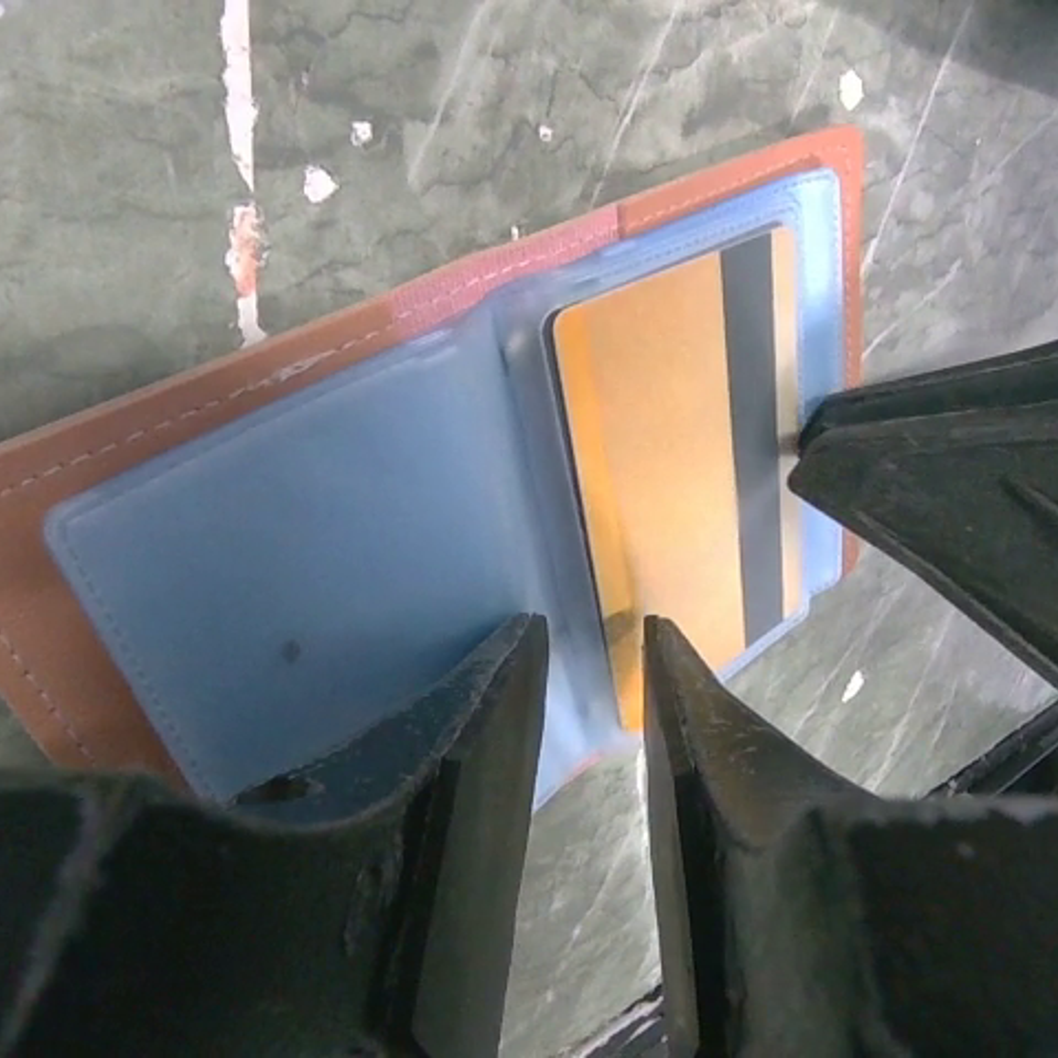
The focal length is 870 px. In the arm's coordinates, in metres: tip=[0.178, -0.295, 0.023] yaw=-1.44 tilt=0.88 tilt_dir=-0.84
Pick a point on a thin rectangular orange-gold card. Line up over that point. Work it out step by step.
Thin rectangular orange-gold card: pixel (660, 441)
Spot straight below the gripper: (600, 627)
Gap right in the image ≈ 0.013 m
Gap up in the image ≈ 0.032 m
Image right, in the arm's axes = (cos(yaw), sin(yaw)) = (cos(-1.44), sin(-1.44)) = (0.130, -0.991)
Image up, in the arm's axes = (-sin(yaw), cos(yaw)) = (0.991, 0.130)
Move = gap right × image right + gap up × image up = 0.013 × (0.130, -0.991) + 0.032 × (0.991, 0.130) = (0.033, -0.009) m
Goal = tip + move = (0.178, -0.295) + (0.033, -0.009) = (0.211, -0.304) m
Distance to move = √(0.033² + (-0.009)²) = 0.034 m
Lined up before moving (within 0.02 m)? 0.034 ≥ 0.02, so no
